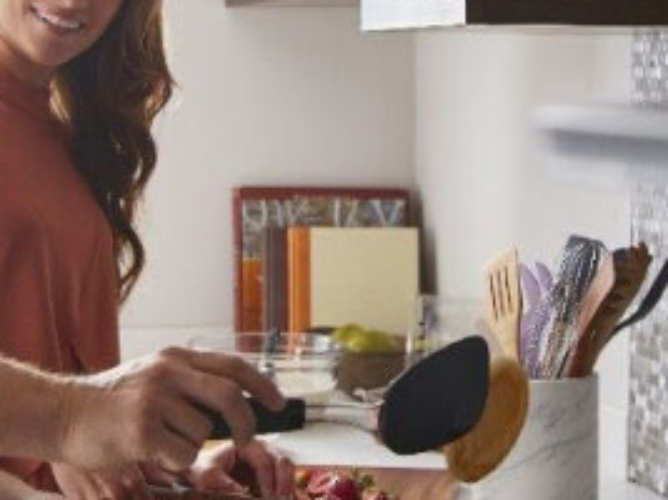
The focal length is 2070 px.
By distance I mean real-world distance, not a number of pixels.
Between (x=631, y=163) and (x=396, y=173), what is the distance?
282 centimetres

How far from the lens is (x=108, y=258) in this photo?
7.59 feet

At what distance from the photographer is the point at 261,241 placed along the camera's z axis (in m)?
3.34

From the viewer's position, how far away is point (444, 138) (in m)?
3.25

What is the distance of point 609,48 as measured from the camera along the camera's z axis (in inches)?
98.8

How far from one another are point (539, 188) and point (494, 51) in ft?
1.00

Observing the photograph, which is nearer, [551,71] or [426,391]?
[426,391]

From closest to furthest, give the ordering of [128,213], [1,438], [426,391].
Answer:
[1,438] < [426,391] < [128,213]

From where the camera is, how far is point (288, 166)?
339 centimetres

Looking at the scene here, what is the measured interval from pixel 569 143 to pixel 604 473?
185 cm

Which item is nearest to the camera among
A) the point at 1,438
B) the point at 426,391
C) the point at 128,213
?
the point at 1,438

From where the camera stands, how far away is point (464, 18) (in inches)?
76.5

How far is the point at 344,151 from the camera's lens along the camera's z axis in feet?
11.2

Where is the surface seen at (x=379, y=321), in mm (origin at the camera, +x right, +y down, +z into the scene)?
(71, 112, 3247)

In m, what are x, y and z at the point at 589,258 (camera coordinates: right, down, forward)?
(0.27, 0.01, 2.14)

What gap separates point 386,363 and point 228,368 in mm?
1293

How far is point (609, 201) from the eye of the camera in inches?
98.6

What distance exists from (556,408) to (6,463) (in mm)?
606

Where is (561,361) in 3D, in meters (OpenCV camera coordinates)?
(0.23, 0.11, 2.11)

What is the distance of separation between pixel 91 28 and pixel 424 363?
0.74 metres

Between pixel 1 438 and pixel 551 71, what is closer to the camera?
pixel 1 438

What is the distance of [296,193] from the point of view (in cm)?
337
